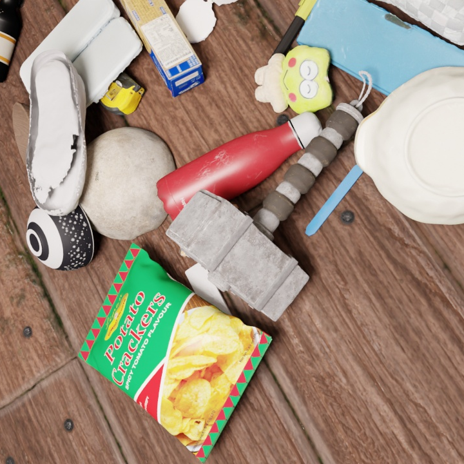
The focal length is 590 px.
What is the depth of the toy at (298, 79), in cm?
80.8
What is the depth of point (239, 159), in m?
0.777
